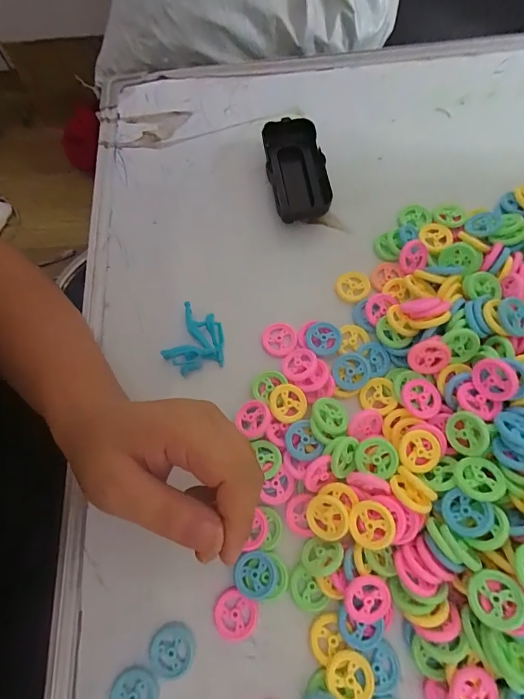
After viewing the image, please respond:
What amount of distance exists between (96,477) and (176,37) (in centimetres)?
68.0

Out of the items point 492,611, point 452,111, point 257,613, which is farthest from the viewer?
point 452,111

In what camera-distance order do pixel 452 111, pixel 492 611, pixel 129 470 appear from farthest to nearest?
pixel 452 111
pixel 492 611
pixel 129 470

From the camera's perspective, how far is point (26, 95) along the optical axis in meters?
1.062

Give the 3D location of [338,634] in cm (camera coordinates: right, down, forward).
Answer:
(5.0, 18.9, 25.0)

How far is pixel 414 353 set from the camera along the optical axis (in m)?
0.287

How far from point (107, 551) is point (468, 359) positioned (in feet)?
1.008

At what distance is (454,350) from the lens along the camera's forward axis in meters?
0.289

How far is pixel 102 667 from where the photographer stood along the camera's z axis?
0.258 m

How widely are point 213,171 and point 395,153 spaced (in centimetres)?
19.1

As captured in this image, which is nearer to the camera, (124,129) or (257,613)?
(257,613)

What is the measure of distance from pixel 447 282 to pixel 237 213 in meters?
0.232

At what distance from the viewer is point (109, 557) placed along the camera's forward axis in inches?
11.03

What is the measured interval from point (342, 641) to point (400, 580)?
0.181ft

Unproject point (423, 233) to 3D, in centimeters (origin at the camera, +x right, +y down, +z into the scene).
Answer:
(14.6, -10.5, 34.2)

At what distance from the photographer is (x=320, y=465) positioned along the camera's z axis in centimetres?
26.4

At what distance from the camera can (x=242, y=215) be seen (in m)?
0.419

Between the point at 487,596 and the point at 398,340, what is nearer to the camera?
the point at 487,596

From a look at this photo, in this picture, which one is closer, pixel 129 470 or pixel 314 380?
pixel 129 470

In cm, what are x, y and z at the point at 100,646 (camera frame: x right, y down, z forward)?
(-11.2, 20.7, 26.3)

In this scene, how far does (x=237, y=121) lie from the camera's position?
0.412 metres

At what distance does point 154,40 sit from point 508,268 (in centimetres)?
64.3

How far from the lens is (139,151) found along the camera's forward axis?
407 millimetres
